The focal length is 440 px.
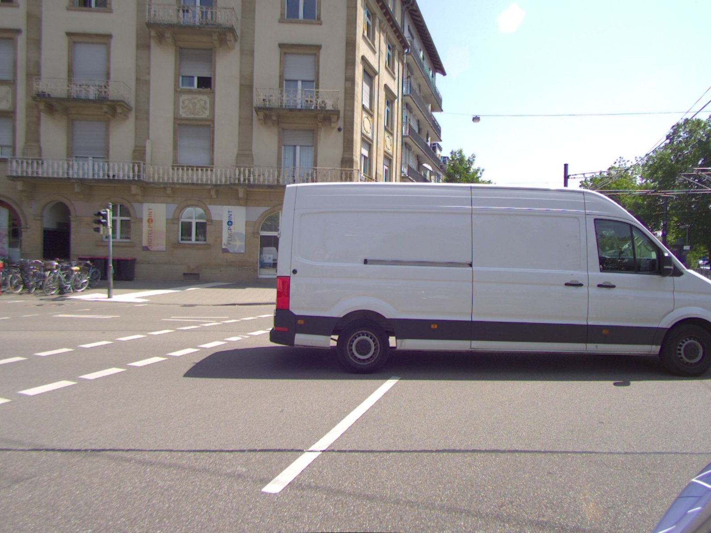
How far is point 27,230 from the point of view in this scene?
68.6 ft

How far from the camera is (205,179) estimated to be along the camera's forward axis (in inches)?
837

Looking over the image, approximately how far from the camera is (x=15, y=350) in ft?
22.9

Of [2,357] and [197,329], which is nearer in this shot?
[2,357]

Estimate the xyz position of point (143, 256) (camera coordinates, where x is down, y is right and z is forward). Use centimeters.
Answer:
(-48, -1026, 2128)

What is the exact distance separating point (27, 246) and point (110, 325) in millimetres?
15367

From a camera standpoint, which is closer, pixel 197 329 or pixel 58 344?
pixel 58 344

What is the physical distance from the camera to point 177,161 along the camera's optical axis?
21449 millimetres

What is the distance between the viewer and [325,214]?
19.7 feet

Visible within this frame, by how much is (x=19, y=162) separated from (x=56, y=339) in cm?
1751

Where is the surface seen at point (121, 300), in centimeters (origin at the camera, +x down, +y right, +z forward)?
(114, -805, 1516)

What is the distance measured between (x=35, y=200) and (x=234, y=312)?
14.7 m

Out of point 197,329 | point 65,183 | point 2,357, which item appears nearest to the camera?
point 2,357

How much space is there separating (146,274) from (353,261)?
18.4 m

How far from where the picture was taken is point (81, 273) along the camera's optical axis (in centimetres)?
1682

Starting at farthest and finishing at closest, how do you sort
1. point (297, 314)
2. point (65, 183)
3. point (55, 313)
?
point (65, 183) > point (55, 313) > point (297, 314)

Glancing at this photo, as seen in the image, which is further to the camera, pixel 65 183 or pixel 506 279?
pixel 65 183

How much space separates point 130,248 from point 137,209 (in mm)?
1830

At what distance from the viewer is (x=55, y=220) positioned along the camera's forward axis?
22.2 metres

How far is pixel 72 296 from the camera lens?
15.6 m

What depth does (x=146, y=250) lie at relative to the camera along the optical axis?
21.3m

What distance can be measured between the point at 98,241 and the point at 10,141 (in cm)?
628

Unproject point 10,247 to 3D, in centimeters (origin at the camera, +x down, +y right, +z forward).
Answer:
(-103, -1894, 2409)
